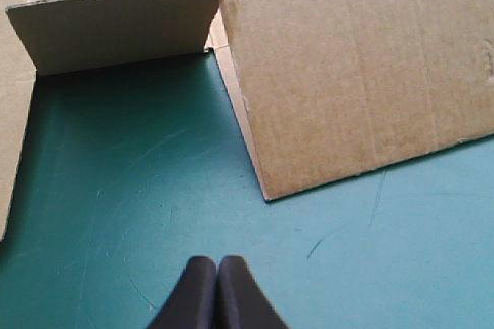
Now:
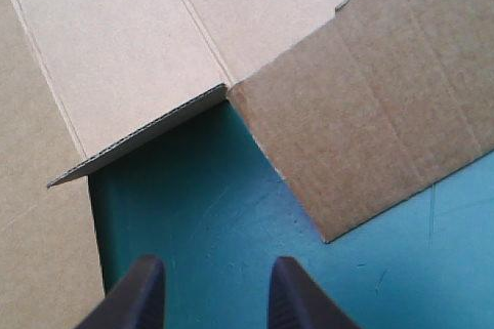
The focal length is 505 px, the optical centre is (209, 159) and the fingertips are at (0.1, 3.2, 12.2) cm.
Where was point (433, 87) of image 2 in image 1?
[409, 61]
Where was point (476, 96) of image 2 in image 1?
[444, 85]
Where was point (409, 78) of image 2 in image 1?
[391, 44]
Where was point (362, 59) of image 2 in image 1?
[354, 10]
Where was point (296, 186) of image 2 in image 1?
[258, 122]
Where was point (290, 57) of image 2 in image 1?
out of view
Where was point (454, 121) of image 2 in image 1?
[420, 103]
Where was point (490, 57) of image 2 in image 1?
[465, 49]
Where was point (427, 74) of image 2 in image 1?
[408, 46]
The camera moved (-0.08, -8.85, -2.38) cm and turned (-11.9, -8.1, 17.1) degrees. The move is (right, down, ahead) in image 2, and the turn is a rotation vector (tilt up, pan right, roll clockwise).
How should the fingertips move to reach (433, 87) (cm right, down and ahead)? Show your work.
Match in image 1: (409, 61)
Lens distortion: small
With the camera's turn undone = (409, 61) rotated by (11.9, 8.1, -17.1) degrees = (455, -141)
Shift in y = -141 − 87 = -228 px
Pixels from centre = -141 − 159 = -300 px
Depth = (focal length × move down − pixels from centre × move ahead) ÷ shift = (505 × (-8.85) − (-300) × (-2.38)) ÷ (-228) = (-4469.25 − 714) ÷ (-228) = -5183.25 ÷ (-228) = 22.7 cm
Right of the camera ≈ 9.9 cm
Down from the camera ≈ -3.2 cm
Offset = (right, down, depth) − fingertips = (9.9, -3.2, 22.7) − (0.1, 3.2, 12.2) = (9.8, -6.4, 10.5) cm
Between the fingers? no
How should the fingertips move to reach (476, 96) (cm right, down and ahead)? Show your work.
Match in image 1: (444, 85)
Lens distortion: small
With the camera's turn undone = (444, 85) rotated by (11.9, 8.1, -17.1) degrees = (503, -127)
Shift in y = -127 − 96 = -223 px
Pixels from centre = -127 − 159 = -286 px
Depth = (focal length × move down − pixels from centre × move ahead) ÷ shift = (505 × (-8.85) − (-286) × (-2.38)) ÷ (-223) = (-4469.25 − 680.68) ÷ (-223) = -5149.93 ÷ (-223) = 23.1 cm
Right of the camera ≈ 12.0 cm
Down from the camera ≈ -2.8 cm
Offset = (right, down, depth) − fingertips = (12.0, -2.8, 23.1) − (0.1, 3.2, 12.2) = (11.9, -6.0, 10.9) cm
Between the fingers? no
